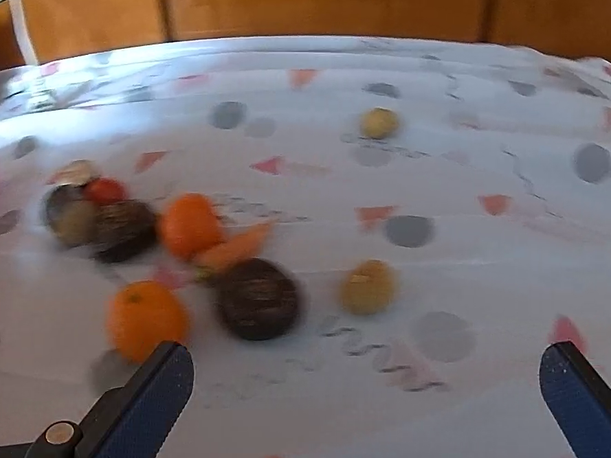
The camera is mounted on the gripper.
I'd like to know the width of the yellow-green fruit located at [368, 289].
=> To fit around the yellow-green fruit located at [368, 289], the fingers should spread 0.026 meters.
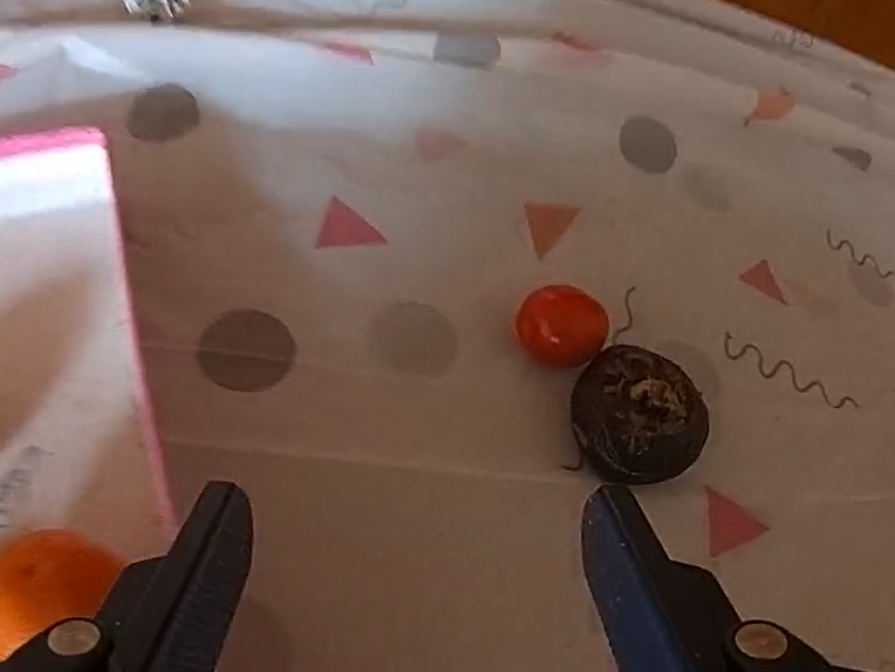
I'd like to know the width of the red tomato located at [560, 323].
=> To fit around the red tomato located at [560, 323], the fingers should spread 0.031 meters.
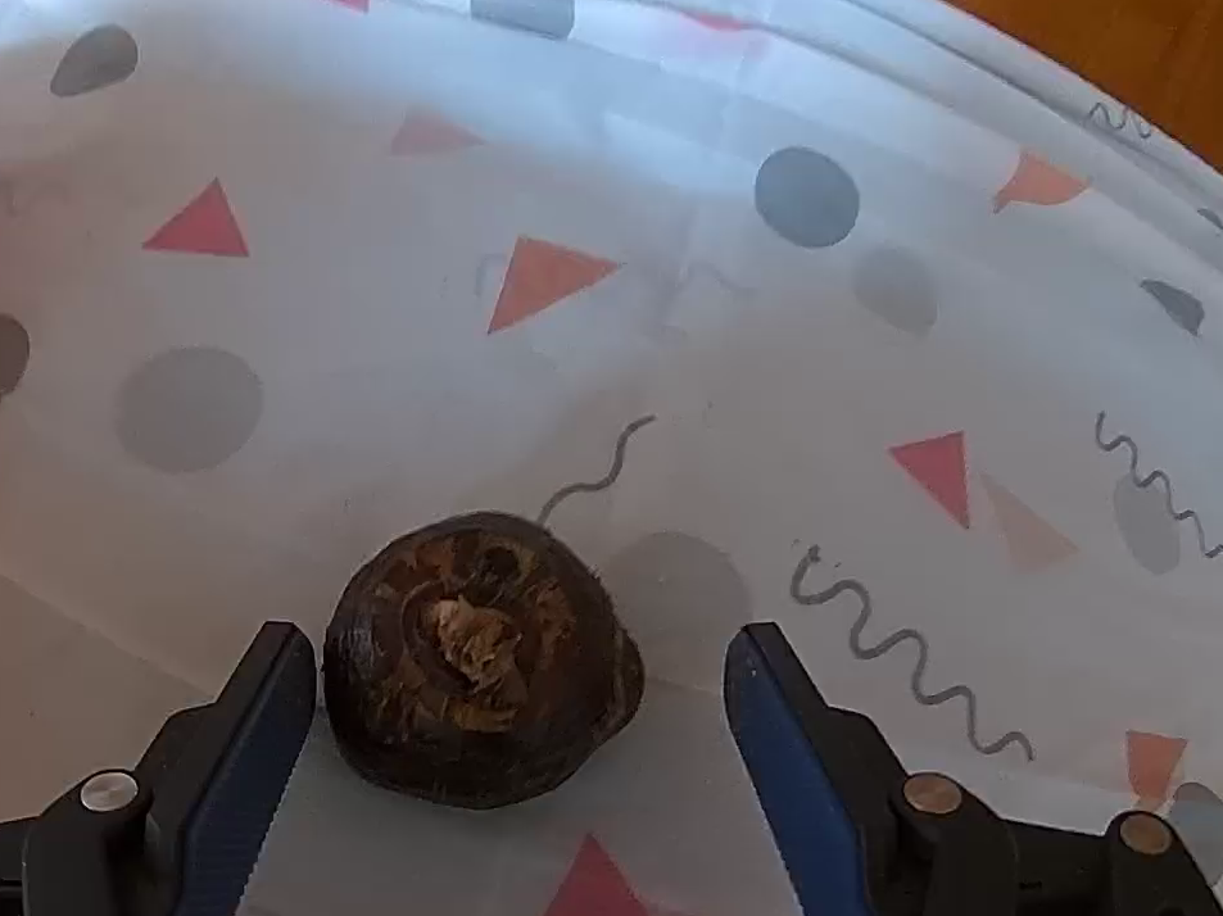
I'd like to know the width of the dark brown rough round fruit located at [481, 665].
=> To fit around the dark brown rough round fruit located at [481, 665], the fingers should spread 0.046 meters.
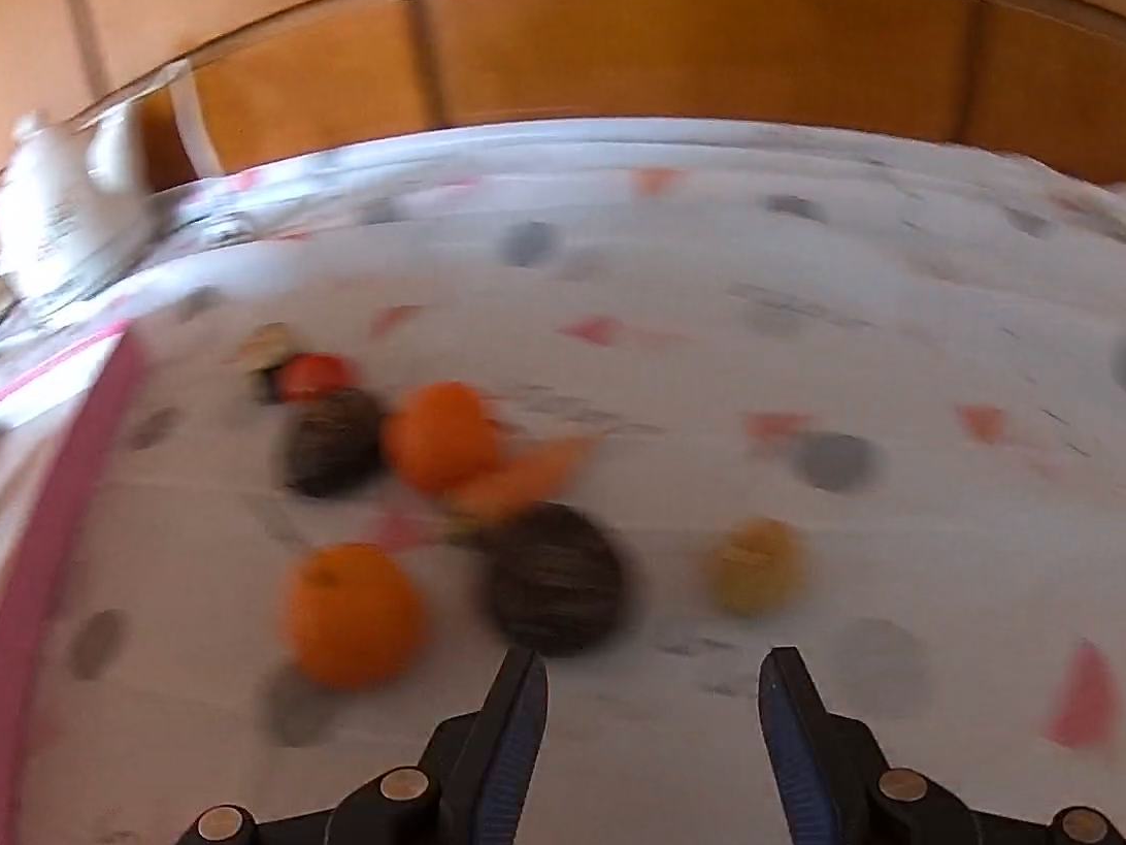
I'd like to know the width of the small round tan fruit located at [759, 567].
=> To fit around the small round tan fruit located at [759, 567], the fingers should spread 0.026 meters.
